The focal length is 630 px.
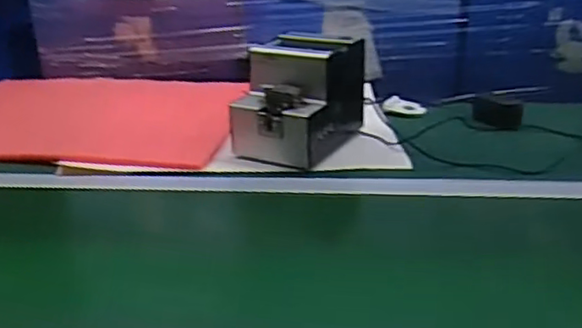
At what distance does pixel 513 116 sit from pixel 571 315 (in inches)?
21.73

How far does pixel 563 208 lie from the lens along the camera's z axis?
132.5 cm

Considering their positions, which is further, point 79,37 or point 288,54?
point 79,37

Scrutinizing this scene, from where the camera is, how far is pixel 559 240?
133.7 cm

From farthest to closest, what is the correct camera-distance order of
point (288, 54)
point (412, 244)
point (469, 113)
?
point (412, 244) > point (469, 113) > point (288, 54)

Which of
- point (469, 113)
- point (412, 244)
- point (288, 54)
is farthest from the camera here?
point (412, 244)

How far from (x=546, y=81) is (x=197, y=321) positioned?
812 millimetres

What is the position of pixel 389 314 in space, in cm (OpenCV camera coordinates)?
(18.4, 28.1, 117.5)

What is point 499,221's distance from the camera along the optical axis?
3.933ft

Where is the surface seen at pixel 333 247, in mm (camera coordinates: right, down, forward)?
(82, 161, 1213)

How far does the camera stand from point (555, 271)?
1348 mm

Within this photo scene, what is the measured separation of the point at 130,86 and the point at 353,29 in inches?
17.17

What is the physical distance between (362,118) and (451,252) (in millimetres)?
361

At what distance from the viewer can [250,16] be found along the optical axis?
1.198m

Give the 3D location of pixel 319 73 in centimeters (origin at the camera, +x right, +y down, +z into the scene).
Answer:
(3.8, -12.1, 84.7)

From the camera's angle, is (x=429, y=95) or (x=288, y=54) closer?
(x=288, y=54)

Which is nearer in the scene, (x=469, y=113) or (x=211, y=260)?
(x=469, y=113)

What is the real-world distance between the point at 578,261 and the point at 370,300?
18.86 inches

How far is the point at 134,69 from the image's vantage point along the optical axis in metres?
1.257

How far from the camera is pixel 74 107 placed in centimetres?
113.6

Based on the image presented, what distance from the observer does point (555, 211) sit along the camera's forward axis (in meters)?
1.335

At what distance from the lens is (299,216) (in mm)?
1231

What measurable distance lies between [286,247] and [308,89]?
18.07 inches
